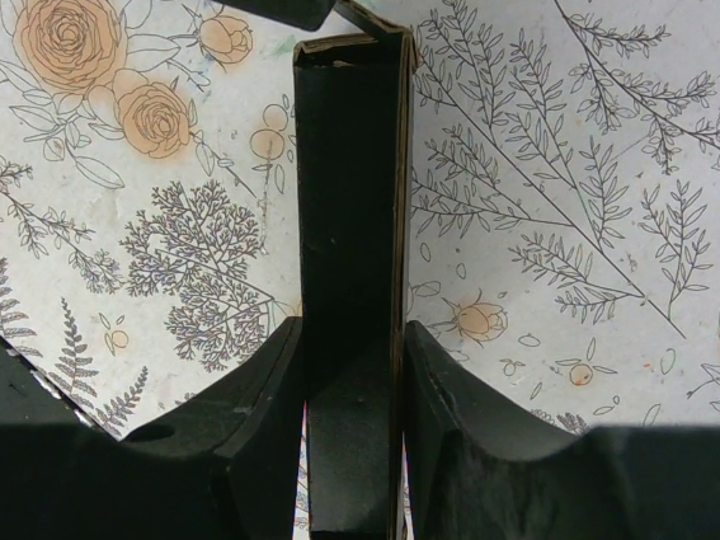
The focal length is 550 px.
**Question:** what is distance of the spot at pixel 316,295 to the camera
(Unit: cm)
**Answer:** It's about 13.0 cm away.

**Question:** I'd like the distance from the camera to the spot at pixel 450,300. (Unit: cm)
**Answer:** About 21.3 cm from the camera.

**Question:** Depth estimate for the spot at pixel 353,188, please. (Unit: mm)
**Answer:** Around 123 mm.

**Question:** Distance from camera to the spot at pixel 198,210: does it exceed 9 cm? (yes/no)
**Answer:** Yes

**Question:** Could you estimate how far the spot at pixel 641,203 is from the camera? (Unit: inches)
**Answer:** Maybe 7.9 in.

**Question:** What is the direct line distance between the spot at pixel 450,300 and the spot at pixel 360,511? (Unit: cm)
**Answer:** The distance is about 9.4 cm.

